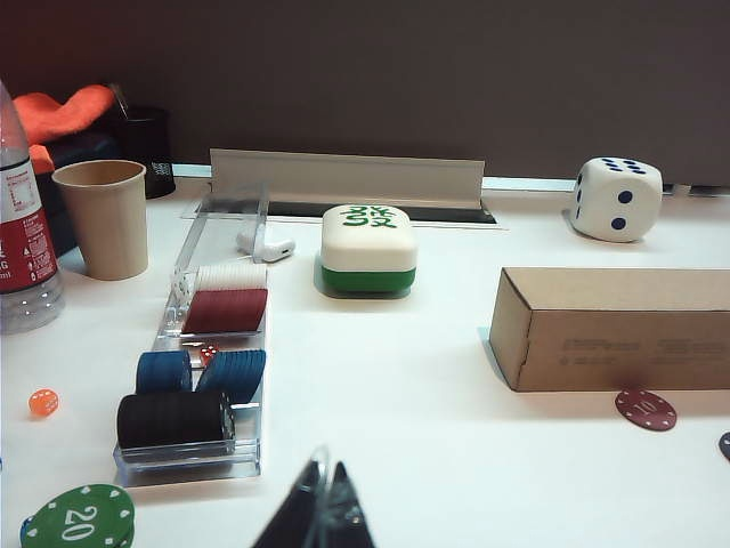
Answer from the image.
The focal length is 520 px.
claw tip to the bottle distance (inches) ... 15.3
gap fingertips the paper cup (inches) ... 16.3
finger-to-box at (572, 328) gap (inches) ... 11.3
